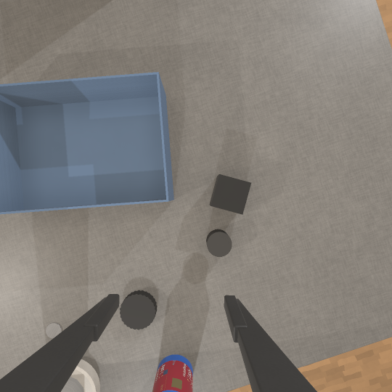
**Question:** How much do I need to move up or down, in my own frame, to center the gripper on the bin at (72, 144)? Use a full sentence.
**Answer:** The up/down move of the end effector in its own frame that lines it up with the bin is 130 mm up.

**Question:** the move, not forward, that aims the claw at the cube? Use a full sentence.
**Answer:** Along its own axes, the gripper should go toward the cube by 63 mm right and 56 mm up.

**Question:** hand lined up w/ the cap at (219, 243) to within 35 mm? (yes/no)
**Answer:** No

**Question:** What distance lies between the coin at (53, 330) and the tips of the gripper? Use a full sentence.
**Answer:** Distance from the claw tips to the coin at (53, 330) is estimated at 369 mm.

